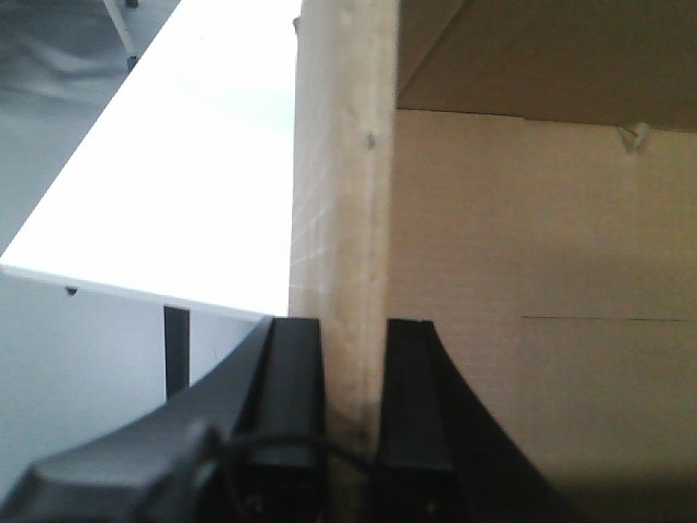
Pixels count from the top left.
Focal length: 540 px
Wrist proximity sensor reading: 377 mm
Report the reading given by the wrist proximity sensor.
The wrist proximity sensor reads 377 mm.

is the camera less than 0.8m away from pixel x=264, y=234
Return a boolean.
True

What depth does the camera see pixel x=630, y=352 at? Answer in metres.
It's about 0.345m away.

Estimate the camera's range to the flat white bench at x=185, y=163. Answer in metres.
Its depth is about 0.633m.

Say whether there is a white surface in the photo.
Yes, there is a white surface on the left.

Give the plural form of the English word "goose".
Geese

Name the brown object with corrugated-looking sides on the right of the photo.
A cardboard box

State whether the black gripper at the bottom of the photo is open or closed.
The gripper looks mostly closed, with its jaws on either side of the box's edge.

